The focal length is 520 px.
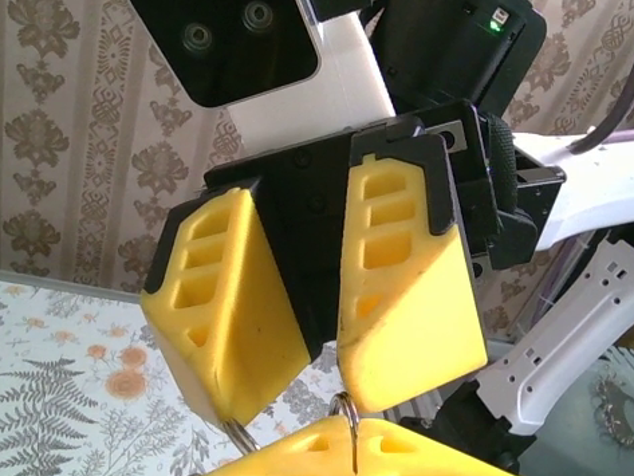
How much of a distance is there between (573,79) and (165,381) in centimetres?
62.3

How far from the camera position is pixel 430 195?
4.61 inches

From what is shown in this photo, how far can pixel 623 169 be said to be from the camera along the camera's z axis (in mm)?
318

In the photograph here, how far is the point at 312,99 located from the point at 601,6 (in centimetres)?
61.9

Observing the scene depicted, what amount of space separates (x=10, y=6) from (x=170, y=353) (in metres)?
0.592

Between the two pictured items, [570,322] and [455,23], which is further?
[570,322]

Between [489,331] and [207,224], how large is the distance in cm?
82.6

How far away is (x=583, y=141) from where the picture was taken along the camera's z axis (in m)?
0.315

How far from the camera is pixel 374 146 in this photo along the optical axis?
5.59 inches

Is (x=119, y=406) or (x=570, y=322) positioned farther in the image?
(x=119, y=406)

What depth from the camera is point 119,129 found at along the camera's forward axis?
0.637m

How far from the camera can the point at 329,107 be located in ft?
0.532

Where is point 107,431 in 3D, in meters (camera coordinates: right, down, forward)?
(-0.205, 0.189, 0.515)

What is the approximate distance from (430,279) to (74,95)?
61.6cm

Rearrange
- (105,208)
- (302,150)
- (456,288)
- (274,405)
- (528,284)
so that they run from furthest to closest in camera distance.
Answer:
(528,284), (105,208), (274,405), (302,150), (456,288)

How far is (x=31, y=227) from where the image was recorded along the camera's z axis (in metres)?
0.693

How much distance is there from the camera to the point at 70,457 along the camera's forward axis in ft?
1.575

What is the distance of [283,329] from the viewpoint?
0.471 feet

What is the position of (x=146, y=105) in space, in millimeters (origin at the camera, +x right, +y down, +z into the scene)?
(-199, -155, 626)

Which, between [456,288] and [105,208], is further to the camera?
[105,208]

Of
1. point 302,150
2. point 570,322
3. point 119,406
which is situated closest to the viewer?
point 302,150

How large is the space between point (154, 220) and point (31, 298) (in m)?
0.172

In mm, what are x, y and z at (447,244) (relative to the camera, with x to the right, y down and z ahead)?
(26, 1, 103)
